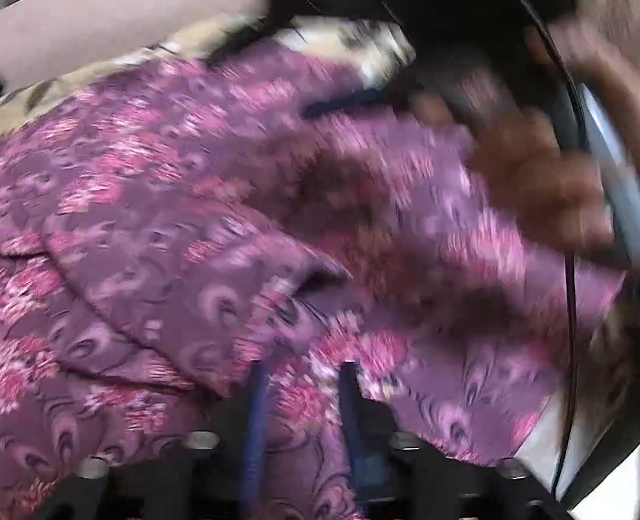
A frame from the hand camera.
The distance from the camera to point (74, 434) comes out to 13.3cm.
Depth-wise, point (422, 221) exceeds point (331, 516) by 11.4cm.
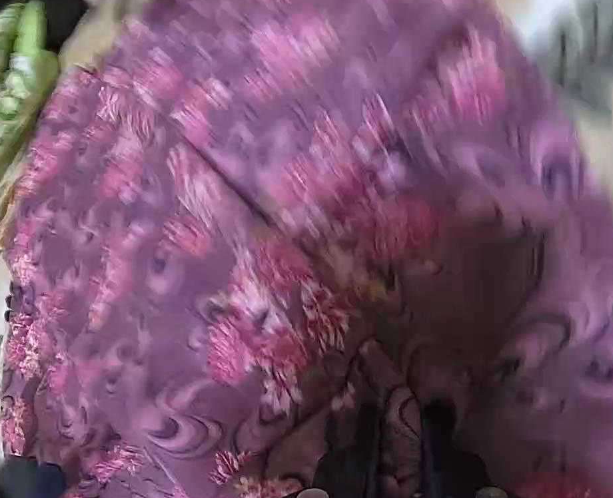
The distance from the camera to point (322, 257) comes out to 13.6cm.
Depth-wise, point (413, 144) exceeds point (474, 291) by 2.1cm.
